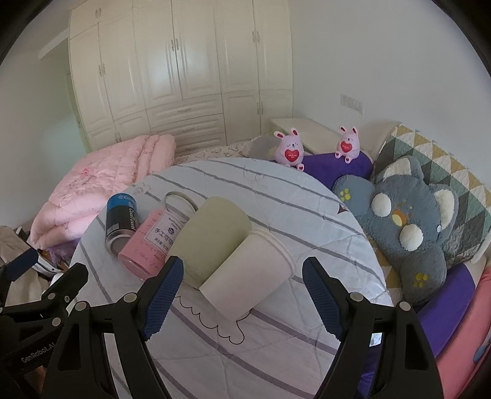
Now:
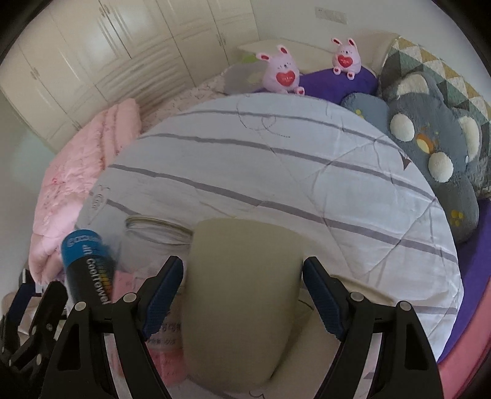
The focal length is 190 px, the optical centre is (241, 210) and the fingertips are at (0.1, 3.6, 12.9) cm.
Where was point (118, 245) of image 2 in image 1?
[146, 216]
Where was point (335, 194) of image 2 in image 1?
[281, 217]
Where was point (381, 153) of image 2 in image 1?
[323, 203]
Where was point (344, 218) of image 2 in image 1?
[281, 229]
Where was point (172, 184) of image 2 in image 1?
[192, 194]
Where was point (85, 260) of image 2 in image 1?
[128, 208]
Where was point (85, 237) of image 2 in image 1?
[130, 200]
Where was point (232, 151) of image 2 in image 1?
[232, 187]
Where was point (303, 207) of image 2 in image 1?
[260, 219]
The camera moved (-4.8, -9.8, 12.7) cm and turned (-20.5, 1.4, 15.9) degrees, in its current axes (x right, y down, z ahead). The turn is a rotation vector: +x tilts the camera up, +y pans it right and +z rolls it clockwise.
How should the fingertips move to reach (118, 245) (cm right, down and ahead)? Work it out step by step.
Same point in image 1: (146, 216)
Lens distortion: noticeable, but triangulation still works here
With the camera's turn undone = (146, 216) rotated by (20.5, -1.4, -15.9) degrees = (133, 175)
Parallax in y = 175 - 245 = -70 px
Pixels from centre = 175 - 210 = -35 px
Depth = (focal length · move down - pixels from centre · move ahead) / parallax = (190 · (-9.8) - (-35) · 12.7) / (-70) = (-1862 - (-444.5)) / (-70) = -1417.5 / (-70) = 20.2 cm
Right of the camera ≈ -15.7 cm
Down from the camera ≈ 4.5 cm
From the fingertips = (right, down, depth) - fingertips = (-15.7, 4.5, 20.2) - (0.1, 3.6, 12.9) = (-15.8, 0.9, 7.3) cm
Between the fingers? no
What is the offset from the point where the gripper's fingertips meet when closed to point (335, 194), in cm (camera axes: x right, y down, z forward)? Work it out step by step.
Same point in image 1: (281, 217)
Lens distortion: too large to triangulate
Depth by eye ≈ 16.7 cm
Right of the camera ≈ 9.0 cm
Down from the camera ≈ -1.6 cm
From the fingertips = (right, down, depth) - fingertips = (9.0, -1.6, 16.7) - (0.1, 3.6, 12.9) = (8.9, -5.2, 3.8) cm
Between the fingers? no
